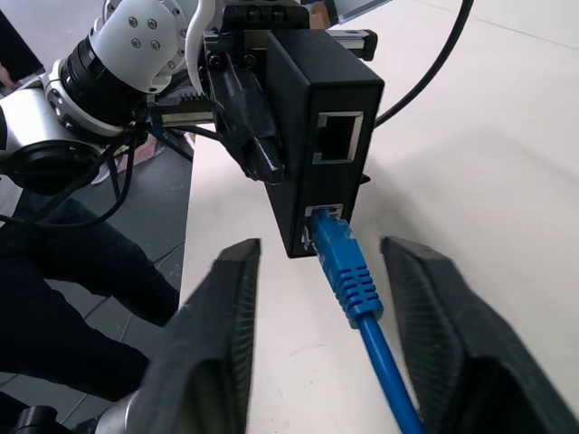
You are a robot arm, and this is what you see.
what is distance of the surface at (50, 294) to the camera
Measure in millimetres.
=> Looks like 647 mm.
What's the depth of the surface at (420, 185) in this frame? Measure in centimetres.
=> I'd say 26.3 cm.
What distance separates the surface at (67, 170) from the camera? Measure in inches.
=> It's about 9.2 in away.
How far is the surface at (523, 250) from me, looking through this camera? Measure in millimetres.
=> Roughly 200 mm from the viewpoint.
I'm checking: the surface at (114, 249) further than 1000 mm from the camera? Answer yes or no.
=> no
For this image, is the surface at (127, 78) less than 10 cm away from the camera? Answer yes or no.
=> no
